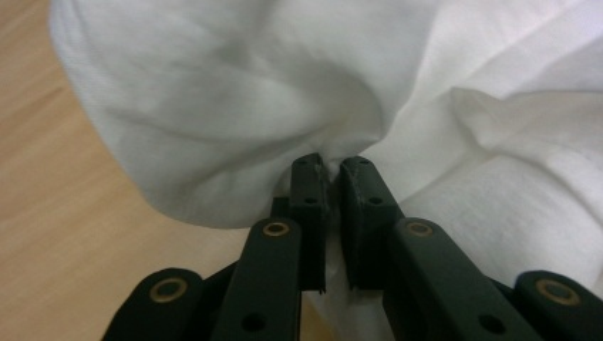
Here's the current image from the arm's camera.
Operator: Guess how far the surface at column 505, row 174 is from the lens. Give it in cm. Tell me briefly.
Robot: Roughly 9.3 centimetres.
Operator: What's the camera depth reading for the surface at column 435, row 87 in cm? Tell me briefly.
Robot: Somewhere near 10.9 centimetres.
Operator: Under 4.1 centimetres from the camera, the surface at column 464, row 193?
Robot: no
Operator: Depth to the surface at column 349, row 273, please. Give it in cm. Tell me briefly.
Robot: About 8.6 centimetres from the camera.
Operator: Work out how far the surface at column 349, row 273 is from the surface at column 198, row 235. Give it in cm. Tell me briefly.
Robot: About 6.7 centimetres.
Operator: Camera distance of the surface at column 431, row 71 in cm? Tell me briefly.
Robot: Somewhere near 11.1 centimetres.
